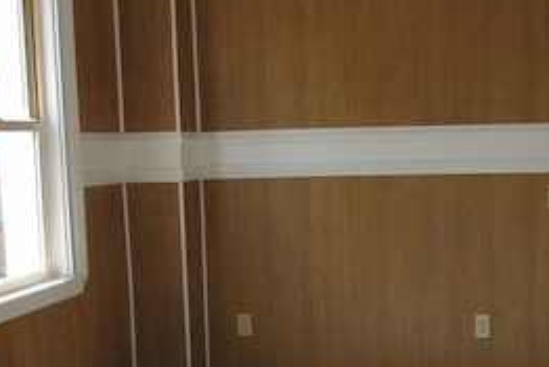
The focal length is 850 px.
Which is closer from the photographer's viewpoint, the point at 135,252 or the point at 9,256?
the point at 9,256

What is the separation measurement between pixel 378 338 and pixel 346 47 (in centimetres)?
156

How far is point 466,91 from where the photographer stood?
4.32 m

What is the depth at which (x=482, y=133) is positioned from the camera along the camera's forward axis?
430cm

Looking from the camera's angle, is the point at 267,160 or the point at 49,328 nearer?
the point at 49,328

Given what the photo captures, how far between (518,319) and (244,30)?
2.11m

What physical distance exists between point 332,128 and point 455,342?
132cm

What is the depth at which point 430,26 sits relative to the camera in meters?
4.35

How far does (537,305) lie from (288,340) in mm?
1369

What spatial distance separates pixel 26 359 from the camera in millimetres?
3727

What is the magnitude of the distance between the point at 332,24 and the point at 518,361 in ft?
6.66

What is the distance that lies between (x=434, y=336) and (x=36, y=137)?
2.19 metres

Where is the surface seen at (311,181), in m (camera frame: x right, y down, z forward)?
(0.20, -0.01, 4.59)

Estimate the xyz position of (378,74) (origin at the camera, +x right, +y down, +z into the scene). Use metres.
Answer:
(0.55, -0.57, 4.45)

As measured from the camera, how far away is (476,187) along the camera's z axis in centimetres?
433

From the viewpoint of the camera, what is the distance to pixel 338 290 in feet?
15.0

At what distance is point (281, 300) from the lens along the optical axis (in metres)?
4.67

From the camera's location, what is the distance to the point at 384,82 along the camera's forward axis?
14.6 ft

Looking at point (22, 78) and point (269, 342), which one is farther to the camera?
point (269, 342)

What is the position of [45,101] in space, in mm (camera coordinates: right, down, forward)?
(-997, -356, 4008)
